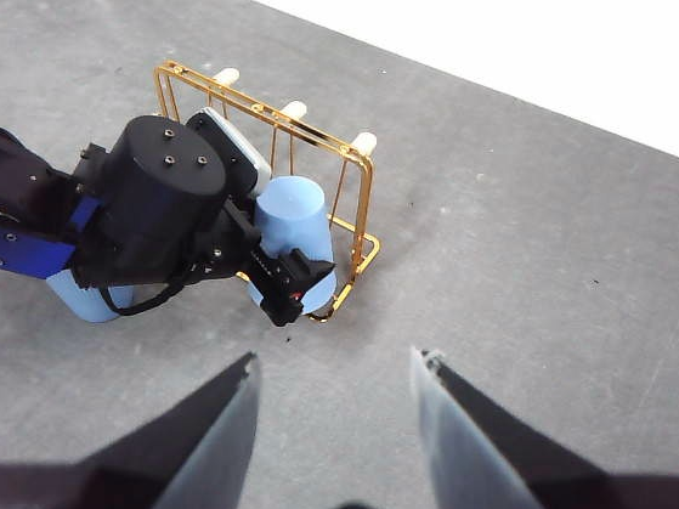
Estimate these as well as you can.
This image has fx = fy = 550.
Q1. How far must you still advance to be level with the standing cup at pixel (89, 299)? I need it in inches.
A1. ~12.6 inches

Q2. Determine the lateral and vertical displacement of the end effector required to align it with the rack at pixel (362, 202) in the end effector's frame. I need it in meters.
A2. right: 0.014 meters / down: 0.054 meters

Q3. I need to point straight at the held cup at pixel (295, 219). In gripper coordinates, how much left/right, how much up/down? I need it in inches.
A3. left: 1.4 inches / down: 1.7 inches

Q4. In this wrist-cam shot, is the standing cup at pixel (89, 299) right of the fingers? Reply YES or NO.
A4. NO

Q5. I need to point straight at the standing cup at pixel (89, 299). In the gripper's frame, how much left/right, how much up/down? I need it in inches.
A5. left: 8.9 inches / down: 5.3 inches

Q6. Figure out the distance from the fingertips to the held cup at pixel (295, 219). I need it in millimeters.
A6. ~265 millimeters

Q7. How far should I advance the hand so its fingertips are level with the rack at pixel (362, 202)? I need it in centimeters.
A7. ~34.8 centimeters

